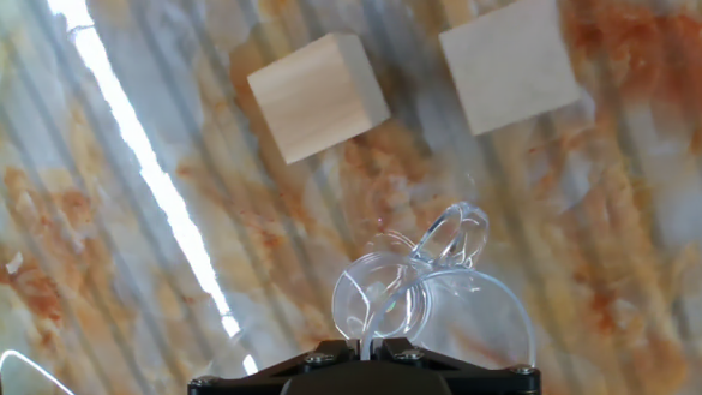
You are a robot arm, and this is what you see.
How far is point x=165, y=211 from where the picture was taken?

451mm

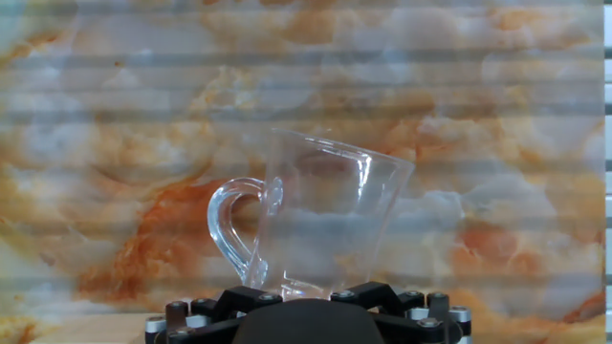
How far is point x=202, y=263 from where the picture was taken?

308mm

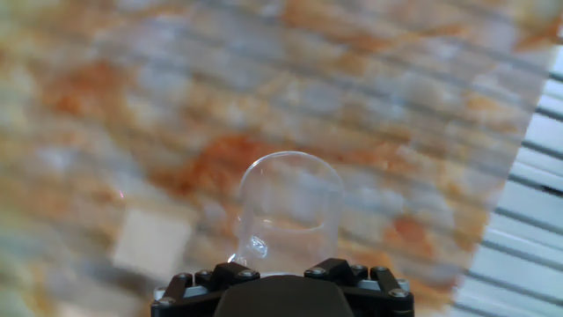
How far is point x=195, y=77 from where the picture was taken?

422mm

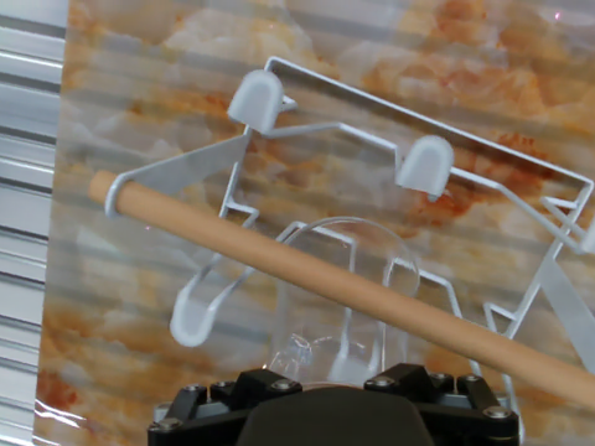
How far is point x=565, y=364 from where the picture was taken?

216mm

